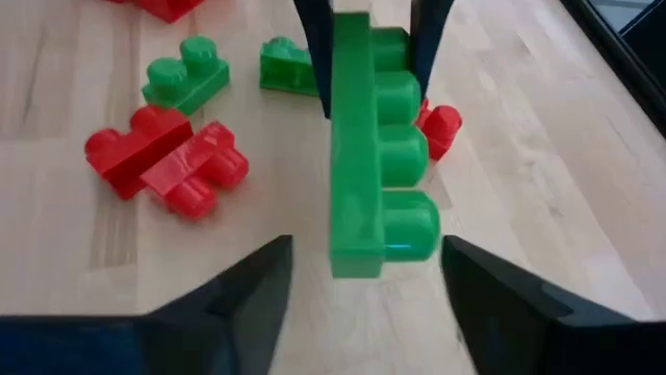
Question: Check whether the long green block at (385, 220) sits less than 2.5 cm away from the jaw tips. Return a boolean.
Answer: True

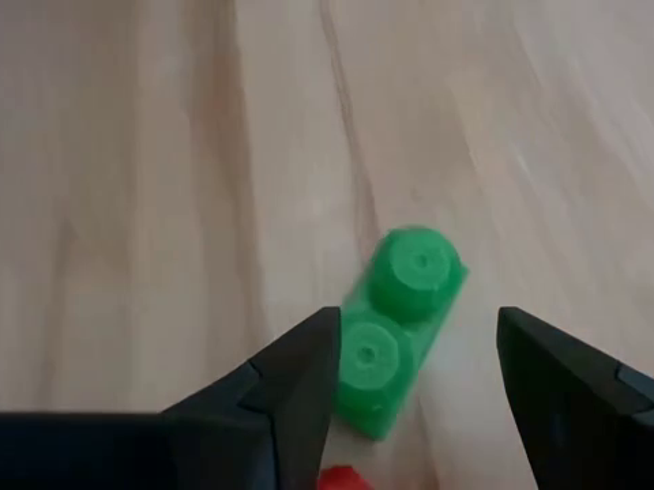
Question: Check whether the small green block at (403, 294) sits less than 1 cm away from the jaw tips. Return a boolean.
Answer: False

